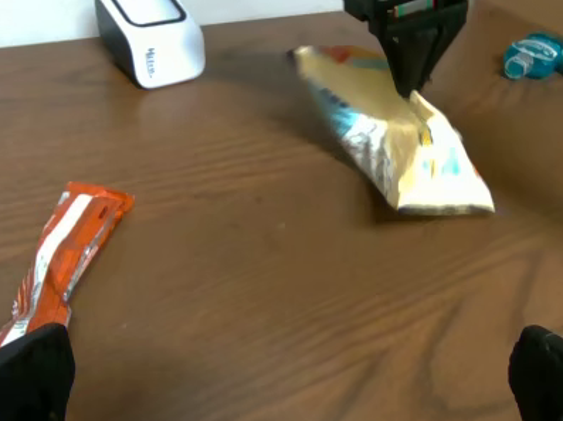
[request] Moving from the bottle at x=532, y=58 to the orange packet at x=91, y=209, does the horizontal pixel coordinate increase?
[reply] No
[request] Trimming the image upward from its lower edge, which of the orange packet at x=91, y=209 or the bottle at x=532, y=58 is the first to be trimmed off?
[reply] The orange packet
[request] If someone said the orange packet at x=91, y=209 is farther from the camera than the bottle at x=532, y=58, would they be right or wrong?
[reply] Wrong
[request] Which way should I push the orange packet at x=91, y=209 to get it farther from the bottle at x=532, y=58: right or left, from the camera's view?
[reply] Left
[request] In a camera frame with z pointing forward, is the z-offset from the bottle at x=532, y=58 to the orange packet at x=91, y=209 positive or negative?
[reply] Negative
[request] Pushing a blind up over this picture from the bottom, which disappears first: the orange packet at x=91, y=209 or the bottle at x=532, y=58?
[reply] The orange packet
